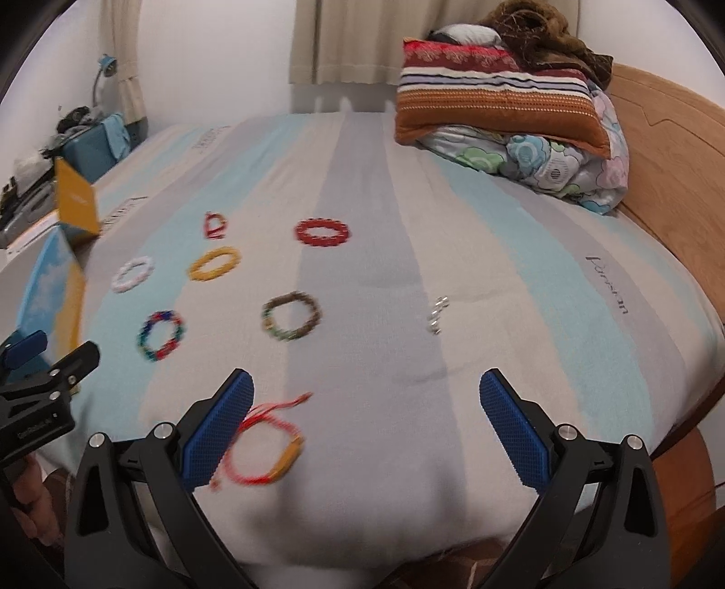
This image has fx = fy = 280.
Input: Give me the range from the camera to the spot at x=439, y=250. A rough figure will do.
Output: ~383 millimeters
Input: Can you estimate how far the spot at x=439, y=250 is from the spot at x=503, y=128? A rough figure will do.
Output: ~546 millimeters
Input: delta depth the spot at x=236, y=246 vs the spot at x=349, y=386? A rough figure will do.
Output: ~128 millimeters
